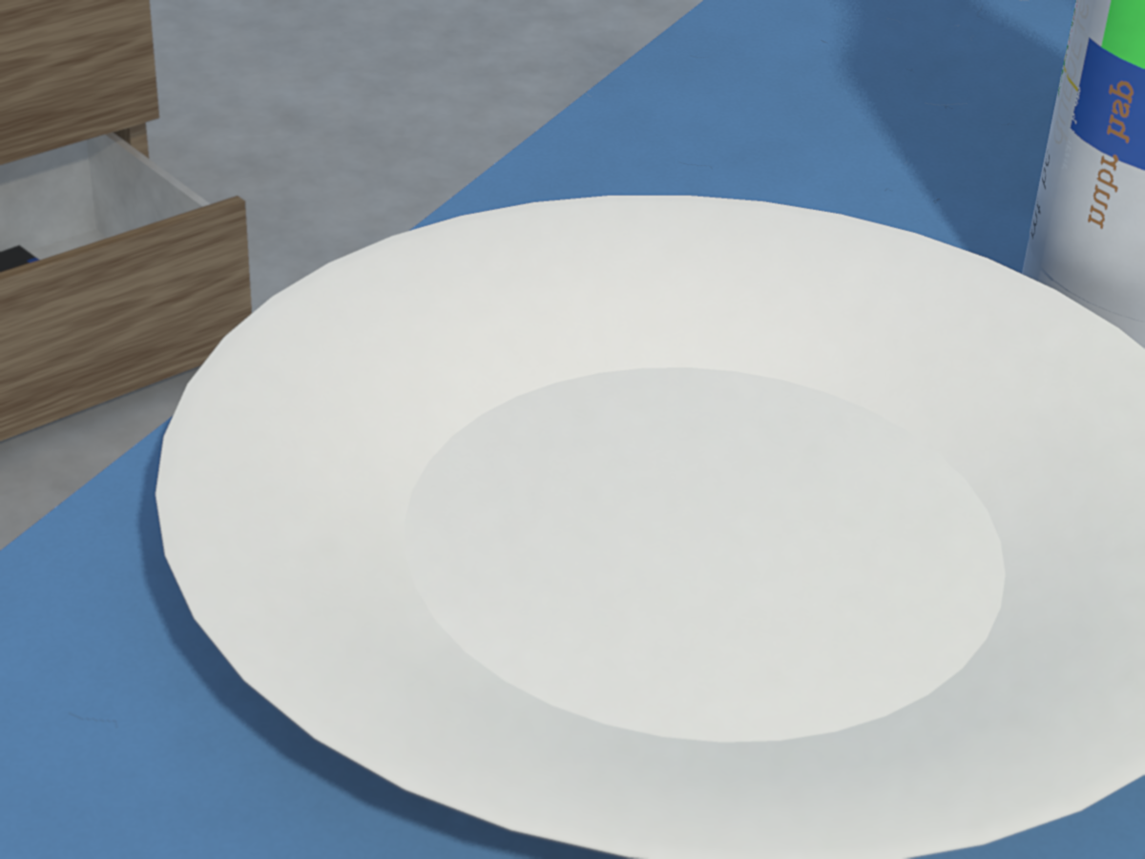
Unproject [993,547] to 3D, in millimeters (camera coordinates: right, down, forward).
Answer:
(66, 18, 308)

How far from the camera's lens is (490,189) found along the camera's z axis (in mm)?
405

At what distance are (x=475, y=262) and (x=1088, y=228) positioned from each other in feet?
0.352

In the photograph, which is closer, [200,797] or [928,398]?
[200,797]

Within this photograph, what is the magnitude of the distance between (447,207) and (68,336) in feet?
4.276

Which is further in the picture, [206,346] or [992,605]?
[206,346]

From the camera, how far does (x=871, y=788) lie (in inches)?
9.89

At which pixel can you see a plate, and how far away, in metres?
(681, 528), 0.308 metres

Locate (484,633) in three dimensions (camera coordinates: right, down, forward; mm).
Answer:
(-13, 30, 286)

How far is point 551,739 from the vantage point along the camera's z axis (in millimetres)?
261

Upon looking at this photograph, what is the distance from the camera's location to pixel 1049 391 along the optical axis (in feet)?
1.078

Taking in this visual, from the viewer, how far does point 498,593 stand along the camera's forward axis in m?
0.294

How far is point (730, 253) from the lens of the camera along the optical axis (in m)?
0.359

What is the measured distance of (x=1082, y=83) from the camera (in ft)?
1.104

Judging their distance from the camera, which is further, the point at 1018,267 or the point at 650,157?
the point at 650,157

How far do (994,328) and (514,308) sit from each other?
0.274 ft

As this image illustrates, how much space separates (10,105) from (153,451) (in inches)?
56.02

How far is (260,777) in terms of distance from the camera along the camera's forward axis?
0.873 feet
